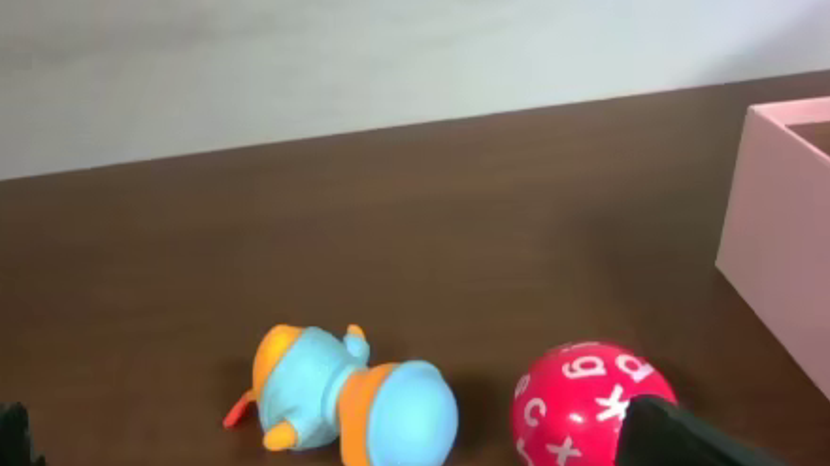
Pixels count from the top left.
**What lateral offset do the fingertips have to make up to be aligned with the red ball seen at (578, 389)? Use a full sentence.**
The arm's lateral step to align the jaws with the red ball seen at (578, 389) is 95 mm to the right.

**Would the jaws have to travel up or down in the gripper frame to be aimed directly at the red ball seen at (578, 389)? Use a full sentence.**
In the gripper's frame, pointing straight at the red ball seen at (578, 389) requires the gripper to move down.

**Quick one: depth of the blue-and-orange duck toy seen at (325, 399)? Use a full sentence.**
Measured from the camera, the blue-and-orange duck toy seen at (325, 399) is 281 mm away.

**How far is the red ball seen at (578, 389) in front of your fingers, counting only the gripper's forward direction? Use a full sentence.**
The forward distance from the fingertips along the gripper's axis to the red ball seen at (578, 389) is 113 mm.

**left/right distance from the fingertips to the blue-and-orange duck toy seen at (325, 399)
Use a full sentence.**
Lining my fingers up with the blue-and-orange duck toy seen at (325, 399) takes a sideways move of 4 mm to the left.

